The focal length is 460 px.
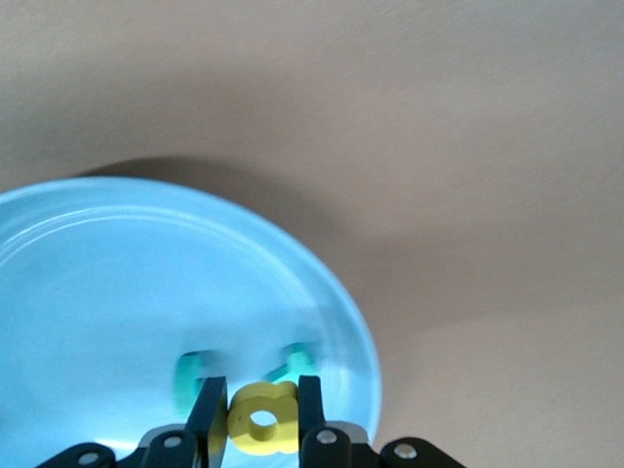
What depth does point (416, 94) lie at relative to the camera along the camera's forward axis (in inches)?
6.61

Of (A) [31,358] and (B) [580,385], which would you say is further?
(B) [580,385]

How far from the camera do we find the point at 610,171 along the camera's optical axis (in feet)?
0.617

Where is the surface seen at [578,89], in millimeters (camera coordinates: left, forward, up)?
(-99, 173, 54)

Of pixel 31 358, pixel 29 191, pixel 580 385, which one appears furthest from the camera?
pixel 580 385

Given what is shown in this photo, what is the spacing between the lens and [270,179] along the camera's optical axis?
6.89 inches

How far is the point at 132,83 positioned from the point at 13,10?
0.042 metres

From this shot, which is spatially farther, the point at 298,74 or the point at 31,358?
the point at 31,358

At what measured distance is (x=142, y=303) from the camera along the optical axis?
0.606 feet

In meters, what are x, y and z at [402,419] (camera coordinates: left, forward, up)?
(-0.045, 0.230, -0.092)

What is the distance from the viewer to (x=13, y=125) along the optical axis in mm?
157

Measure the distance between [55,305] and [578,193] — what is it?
21.7 centimetres

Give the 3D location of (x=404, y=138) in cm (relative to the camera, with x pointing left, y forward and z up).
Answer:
(-3.5, 17.4, 3.6)

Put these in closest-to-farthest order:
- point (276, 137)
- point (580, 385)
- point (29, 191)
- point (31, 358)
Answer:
point (29, 191) < point (276, 137) < point (31, 358) < point (580, 385)

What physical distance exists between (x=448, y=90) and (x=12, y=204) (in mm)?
157

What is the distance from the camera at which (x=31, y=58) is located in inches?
5.89

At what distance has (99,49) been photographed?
0.495 feet

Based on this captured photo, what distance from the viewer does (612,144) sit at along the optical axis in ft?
0.602

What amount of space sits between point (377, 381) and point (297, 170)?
0.090 m

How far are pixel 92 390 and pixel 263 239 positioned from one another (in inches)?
4.27

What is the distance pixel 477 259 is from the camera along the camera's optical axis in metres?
0.198
